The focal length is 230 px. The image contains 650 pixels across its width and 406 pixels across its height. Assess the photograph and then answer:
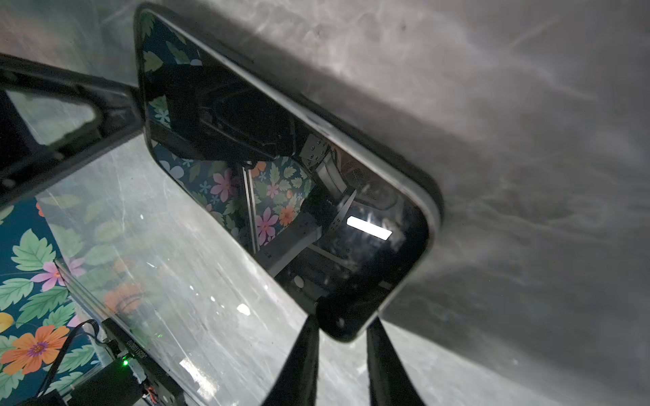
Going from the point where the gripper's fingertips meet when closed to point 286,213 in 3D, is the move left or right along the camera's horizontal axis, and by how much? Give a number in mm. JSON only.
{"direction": "left", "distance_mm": 21}

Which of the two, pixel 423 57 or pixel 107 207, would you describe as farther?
pixel 107 207

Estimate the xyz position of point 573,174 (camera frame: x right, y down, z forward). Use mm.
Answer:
(59, -5, 57)

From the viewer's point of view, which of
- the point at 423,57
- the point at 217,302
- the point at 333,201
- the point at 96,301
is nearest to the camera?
the point at 423,57

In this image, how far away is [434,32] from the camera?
6.2cm

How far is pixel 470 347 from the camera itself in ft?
0.279

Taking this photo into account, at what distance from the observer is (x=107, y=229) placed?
0.805 feet

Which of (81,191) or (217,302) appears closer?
(217,302)

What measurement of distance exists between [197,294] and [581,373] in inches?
8.88

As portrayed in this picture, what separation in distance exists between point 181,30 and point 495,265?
0.462 ft

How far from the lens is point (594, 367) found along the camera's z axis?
2.67 inches

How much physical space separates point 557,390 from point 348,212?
0.288 ft

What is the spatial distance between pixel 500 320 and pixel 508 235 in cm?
3.0

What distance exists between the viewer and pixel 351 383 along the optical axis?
0.125m

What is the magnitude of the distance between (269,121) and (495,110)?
0.240 feet

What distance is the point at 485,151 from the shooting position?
0.064 meters

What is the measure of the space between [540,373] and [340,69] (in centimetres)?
11.6

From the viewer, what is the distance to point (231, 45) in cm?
9.4

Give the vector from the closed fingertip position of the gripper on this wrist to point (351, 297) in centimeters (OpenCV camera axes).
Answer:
(0.6, -1.1, -0.1)

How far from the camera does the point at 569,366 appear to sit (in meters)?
0.071

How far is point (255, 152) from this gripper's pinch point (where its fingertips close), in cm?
7.6

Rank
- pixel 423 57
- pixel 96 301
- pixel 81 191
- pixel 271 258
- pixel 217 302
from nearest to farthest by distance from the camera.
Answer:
pixel 423 57 < pixel 271 258 < pixel 217 302 < pixel 81 191 < pixel 96 301

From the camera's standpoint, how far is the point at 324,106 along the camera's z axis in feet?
0.272

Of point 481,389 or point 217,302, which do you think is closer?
point 481,389

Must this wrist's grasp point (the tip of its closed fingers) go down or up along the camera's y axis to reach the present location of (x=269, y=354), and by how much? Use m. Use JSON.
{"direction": "down", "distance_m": 0.053}

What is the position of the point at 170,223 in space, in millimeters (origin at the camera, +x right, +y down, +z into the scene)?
(-127, 19, 170)

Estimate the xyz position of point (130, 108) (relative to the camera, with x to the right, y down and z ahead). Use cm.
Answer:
(-10.4, -4.1, 11.3)
